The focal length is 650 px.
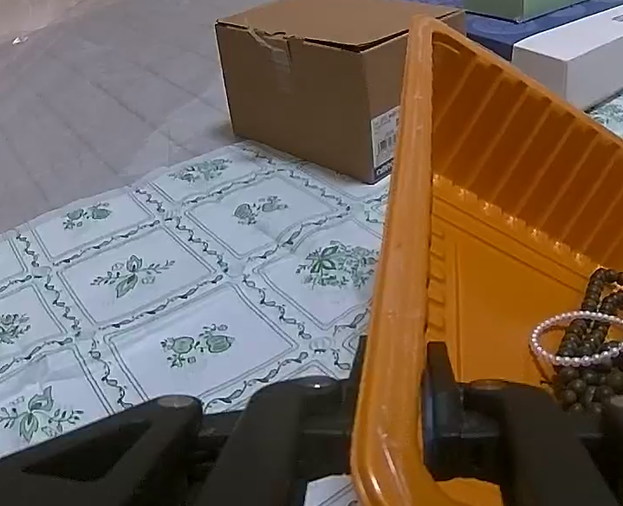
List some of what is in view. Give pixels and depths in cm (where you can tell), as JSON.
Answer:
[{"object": "orange ribbed tray", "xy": [537, 204], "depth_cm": 32.5}, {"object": "dark wooden bead strand", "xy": [615, 295]}, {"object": "cardboard box", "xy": [312, 74], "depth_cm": 44.1}]

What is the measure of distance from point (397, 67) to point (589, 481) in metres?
0.39

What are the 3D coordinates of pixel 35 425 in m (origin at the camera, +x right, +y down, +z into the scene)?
(-0.136, 0.085, 0.287)

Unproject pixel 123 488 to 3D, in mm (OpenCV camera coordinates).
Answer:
(-23, 28, 72)

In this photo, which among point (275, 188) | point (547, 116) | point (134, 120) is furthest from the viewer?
point (134, 120)

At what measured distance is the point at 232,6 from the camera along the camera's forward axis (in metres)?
0.90

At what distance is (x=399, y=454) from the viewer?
95 mm

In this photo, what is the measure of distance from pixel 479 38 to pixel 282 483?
1.726ft

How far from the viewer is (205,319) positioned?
1.165 ft

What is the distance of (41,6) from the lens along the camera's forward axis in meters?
1.16

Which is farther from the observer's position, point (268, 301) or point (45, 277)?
point (45, 277)

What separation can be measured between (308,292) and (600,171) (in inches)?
6.87

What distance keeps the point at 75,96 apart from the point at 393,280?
635 millimetres

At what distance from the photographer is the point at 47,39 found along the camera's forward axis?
91.4 cm

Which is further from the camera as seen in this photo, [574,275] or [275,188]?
[275,188]

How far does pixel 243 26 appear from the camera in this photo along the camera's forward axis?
0.47 meters

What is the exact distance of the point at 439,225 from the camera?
0.29 m

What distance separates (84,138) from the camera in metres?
0.58
